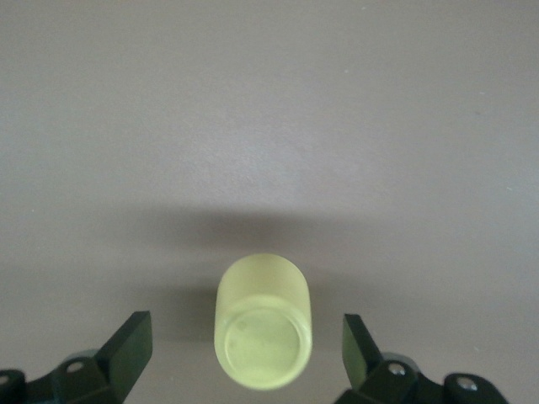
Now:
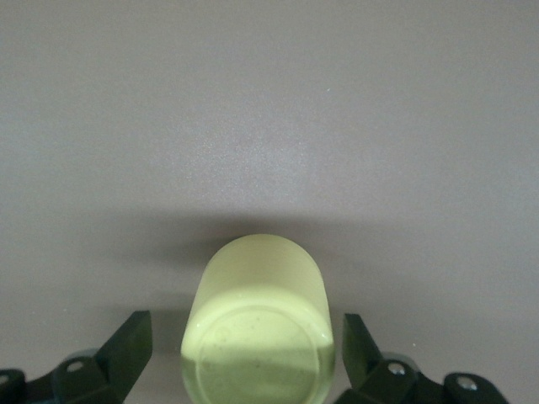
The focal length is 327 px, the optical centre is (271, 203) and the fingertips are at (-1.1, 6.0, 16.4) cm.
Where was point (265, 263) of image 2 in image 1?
[267, 278]
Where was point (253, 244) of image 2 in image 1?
[258, 262]
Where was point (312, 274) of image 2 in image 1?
[301, 286]
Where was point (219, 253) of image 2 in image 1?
[234, 267]
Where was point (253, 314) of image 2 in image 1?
[260, 314]
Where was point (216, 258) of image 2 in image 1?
[232, 272]
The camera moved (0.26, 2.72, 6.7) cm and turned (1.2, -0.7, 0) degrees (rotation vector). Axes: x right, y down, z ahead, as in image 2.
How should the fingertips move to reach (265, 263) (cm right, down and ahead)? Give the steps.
In image 1: (267, 278)
Lens distortion: small
With the camera's turn undone = (267, 278) rotated by (-1.2, 0.7, 0) degrees = (271, 285)
Parallax in y = 285 - 263 = 22 px
Pixels from centre = 285 - 203 = 82 px
Depth = (focal length * move down - pixels from centre * move ahead) / parallax = (327 * 2.72 - 82 * 6.7) / 22 = (889.44 - 549.4) / 22 = 340.04 / 22 = 15.5 cm
Right of the camera = (x - centre x) * depth / focal length = (265 - 271) * 15.5 / 327 = -0.3 cm
Down from the camera = (y - centre y) * depth / focal length = (263 - 203) * 15.5 / 327 = 2.8 cm
From the fingertips = (right, down, depth) - fingertips = (-0.3, 2.8, 15.5) - (-1.1, 6.0, 16.4) = (0.8, -3.2, -0.9) cm
Between the fingers? no
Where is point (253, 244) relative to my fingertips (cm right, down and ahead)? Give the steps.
In image 1: (258, 262)
Lens distortion: small
With the camera's turn undone = (258, 262) rotated by (-1.2, 0.7, 0) degrees = (262, 269)
Parallax in y = 269 - 244 = 25 px
Pixels from centre = 269 - 203 = 66 px
Depth = (focal length * move down - pixels from centre * move ahead) / parallax = (327 * 2.72 - 66 * 6.7) / 25 = (889.44 - 442.2) / 25 = 447.24 / 25 = 17.9 cm
Right of the camera = (x - centre x) * depth / focal length = (253 - 271) * 17.9 / 327 = -1.0 cm
Down from the camera = (y - centre y) * depth / focal length = (244 - 203) * 17.9 / 327 = 2.2 cm
From the fingertips = (right, down, depth) - fingertips = (-1.0, 2.2, 17.9) - (-1.1, 6.0, 16.4) = (0.1, -3.8, 1.5) cm
Between the fingers? no
